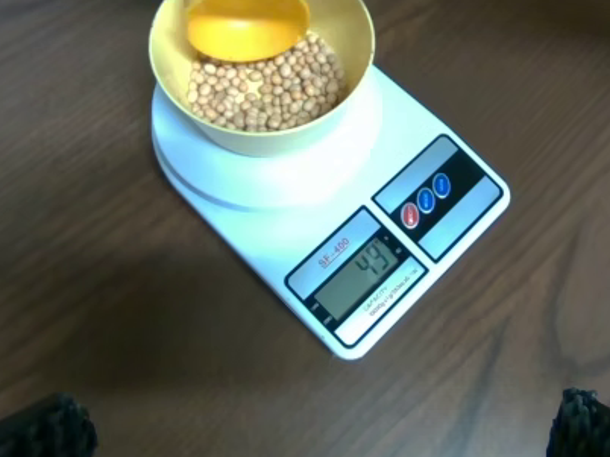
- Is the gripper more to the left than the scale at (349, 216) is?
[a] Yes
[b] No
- a
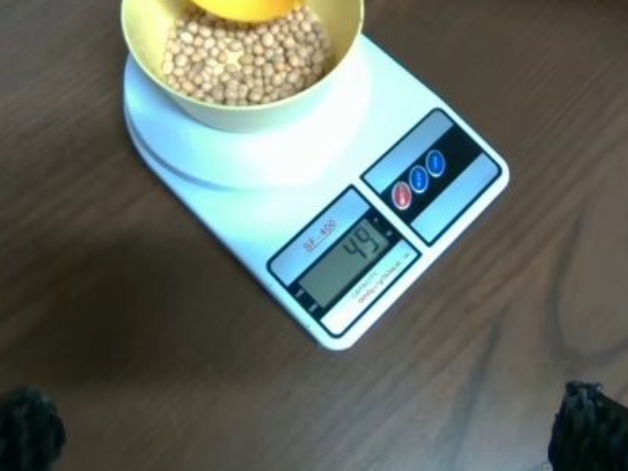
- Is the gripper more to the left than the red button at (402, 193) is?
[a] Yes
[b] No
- a
